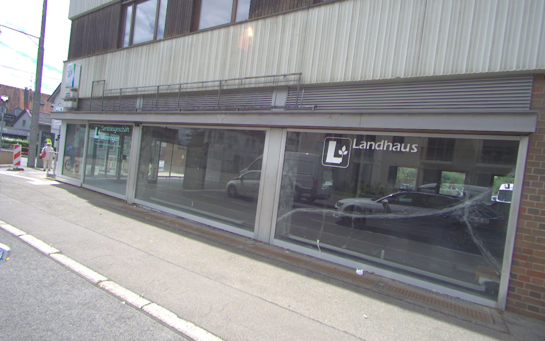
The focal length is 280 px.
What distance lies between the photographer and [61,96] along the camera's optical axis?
137 feet

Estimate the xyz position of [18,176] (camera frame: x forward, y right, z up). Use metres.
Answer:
(11.75, -10.72, 0.09)

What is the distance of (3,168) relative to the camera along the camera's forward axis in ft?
53.9

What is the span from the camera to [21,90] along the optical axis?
6441 centimetres

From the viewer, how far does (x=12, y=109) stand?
198ft

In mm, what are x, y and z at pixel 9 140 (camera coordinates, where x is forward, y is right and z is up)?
(33785, -31867, 4394)

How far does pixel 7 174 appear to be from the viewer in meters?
12.3

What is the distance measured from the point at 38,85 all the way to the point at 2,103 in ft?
193

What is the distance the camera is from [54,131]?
4205 cm

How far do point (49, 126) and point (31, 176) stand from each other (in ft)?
128

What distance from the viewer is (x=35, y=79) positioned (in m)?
19.3

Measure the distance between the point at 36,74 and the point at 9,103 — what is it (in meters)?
58.8

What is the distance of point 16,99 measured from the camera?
62464mm

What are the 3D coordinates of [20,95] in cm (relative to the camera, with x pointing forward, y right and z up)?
(6362, -5751, 1812)

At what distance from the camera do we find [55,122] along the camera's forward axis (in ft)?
138
